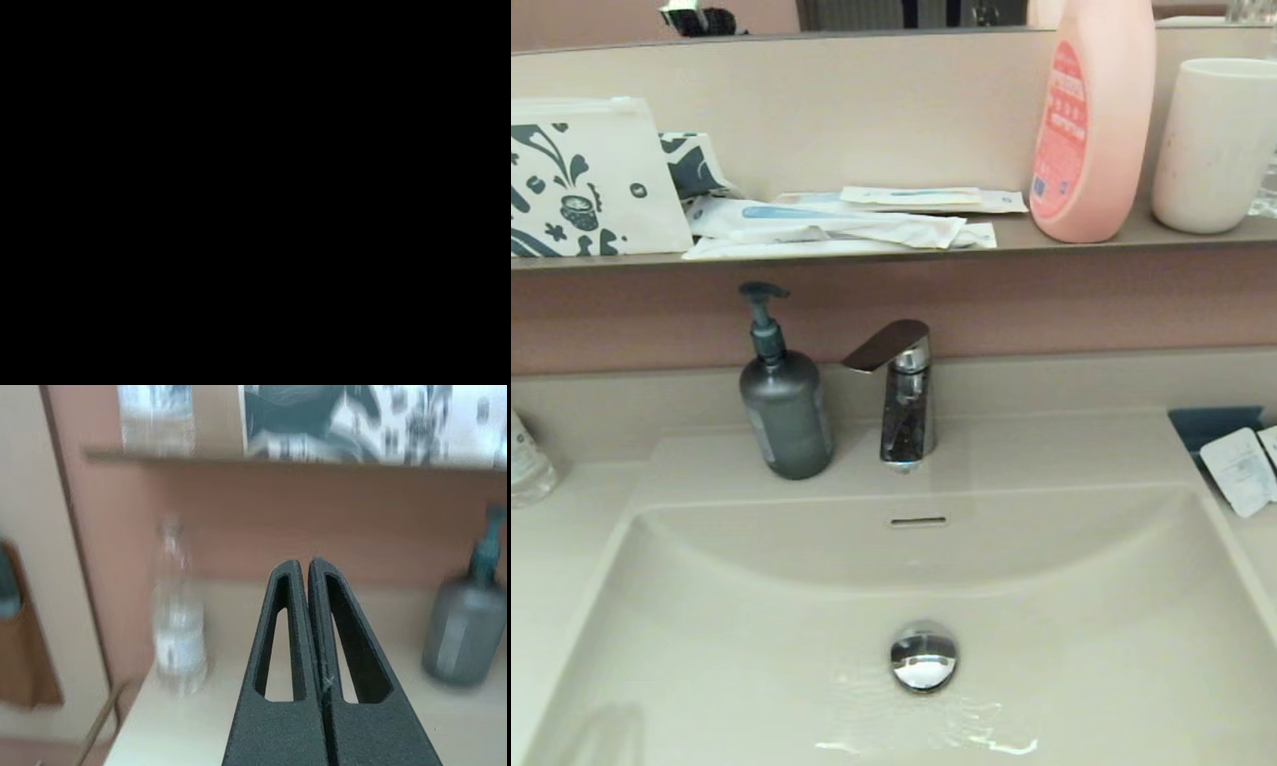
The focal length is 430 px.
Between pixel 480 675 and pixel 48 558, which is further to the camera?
pixel 48 558

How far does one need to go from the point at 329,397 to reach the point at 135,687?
0.480 meters

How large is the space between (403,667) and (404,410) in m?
0.313

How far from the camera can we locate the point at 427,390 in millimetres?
351

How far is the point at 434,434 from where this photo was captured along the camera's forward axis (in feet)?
1.202

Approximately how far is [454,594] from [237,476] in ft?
0.932

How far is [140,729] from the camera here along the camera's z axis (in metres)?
0.520

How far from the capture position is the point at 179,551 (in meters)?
0.502

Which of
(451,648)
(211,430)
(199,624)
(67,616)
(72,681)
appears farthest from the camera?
(72,681)

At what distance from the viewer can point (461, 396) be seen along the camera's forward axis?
0.348 metres

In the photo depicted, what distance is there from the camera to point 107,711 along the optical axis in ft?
1.924

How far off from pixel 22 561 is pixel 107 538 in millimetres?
124

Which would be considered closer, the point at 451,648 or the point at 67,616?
the point at 451,648

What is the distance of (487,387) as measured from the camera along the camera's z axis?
0.342m

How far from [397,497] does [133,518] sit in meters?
0.334

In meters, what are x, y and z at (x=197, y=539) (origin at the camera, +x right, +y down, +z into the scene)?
(-0.074, -0.047, 0.575)

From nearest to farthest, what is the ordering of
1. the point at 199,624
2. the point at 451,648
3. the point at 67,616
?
the point at 451,648 → the point at 199,624 → the point at 67,616

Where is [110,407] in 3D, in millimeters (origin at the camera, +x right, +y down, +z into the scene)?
(-165, -193, 506)

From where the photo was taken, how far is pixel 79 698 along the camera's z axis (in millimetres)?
729

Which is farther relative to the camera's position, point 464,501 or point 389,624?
point 389,624

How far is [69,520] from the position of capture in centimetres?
56.1

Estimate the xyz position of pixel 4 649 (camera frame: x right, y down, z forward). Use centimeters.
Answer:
(-37.7, 11.3, 65.3)

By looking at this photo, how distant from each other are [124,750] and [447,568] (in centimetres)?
45.4
